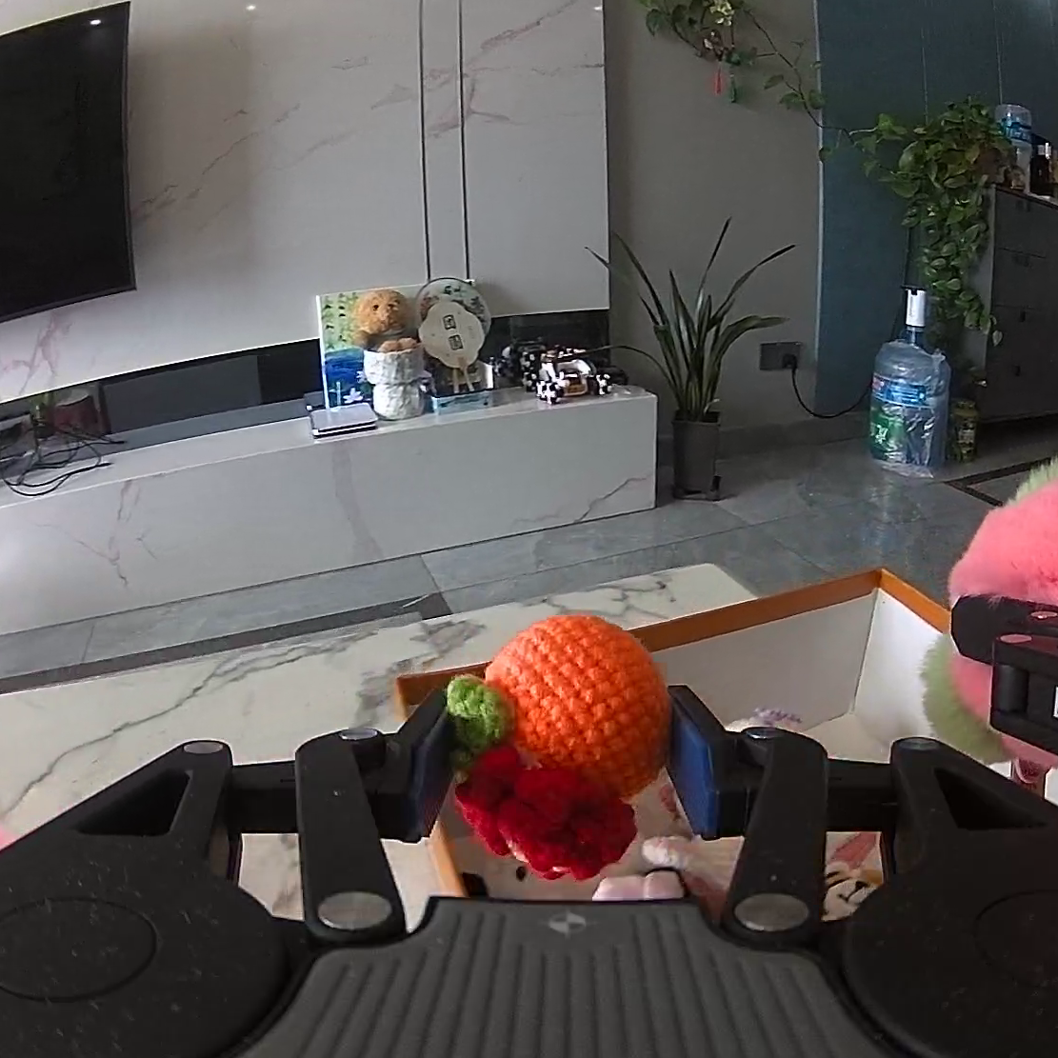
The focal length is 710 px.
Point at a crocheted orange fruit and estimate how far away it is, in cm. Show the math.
Position in the image: (586, 688)
Edges: (512, 639), (663, 762)
Apparent span = √((663 - 512)² + (762 - 639)²) = 195 px
True span ≈ 3.6 cm
Distance from the camera = focal length · true span / apparent span = 710 · 3.6 / 195 = 13.1 cm
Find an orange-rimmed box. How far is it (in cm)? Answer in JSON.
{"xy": [834, 653], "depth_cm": 41.3}
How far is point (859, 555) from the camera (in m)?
1.558
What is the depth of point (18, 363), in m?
1.290
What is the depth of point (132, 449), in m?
1.475
